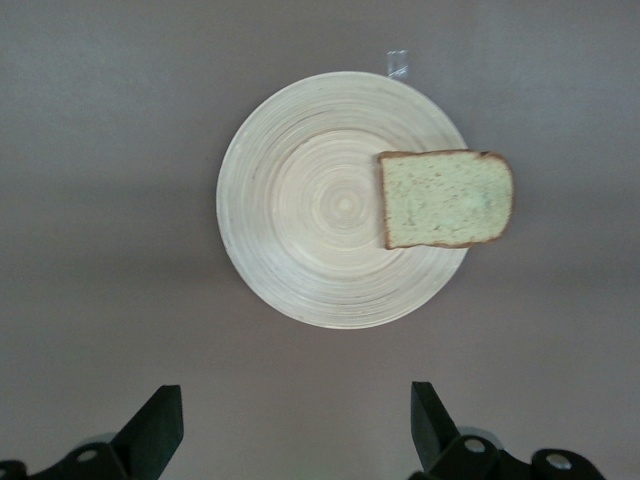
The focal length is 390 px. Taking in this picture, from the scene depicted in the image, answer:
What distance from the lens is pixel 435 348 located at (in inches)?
21.27

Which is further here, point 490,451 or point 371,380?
point 371,380

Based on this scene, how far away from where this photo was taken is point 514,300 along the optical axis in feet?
1.71

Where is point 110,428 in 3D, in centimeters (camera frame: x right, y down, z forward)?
(-31.5, 27.3, 56.9)

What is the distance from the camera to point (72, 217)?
19.07 inches

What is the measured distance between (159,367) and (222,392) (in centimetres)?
9.5

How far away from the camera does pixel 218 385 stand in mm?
552

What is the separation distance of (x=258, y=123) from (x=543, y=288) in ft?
1.39

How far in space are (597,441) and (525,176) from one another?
16.97 inches

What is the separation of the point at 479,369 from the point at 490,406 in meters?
0.07

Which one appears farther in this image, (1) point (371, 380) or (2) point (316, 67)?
(1) point (371, 380)

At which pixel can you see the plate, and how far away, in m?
[301,200], 0.477 m

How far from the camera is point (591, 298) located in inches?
20.45

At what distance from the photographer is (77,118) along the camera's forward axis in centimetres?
45.2

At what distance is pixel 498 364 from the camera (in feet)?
1.79

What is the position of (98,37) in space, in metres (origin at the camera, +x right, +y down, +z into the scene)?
(-0.251, -0.231, 0.429)

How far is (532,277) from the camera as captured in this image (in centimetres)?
51.2

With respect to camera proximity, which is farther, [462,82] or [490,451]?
[462,82]
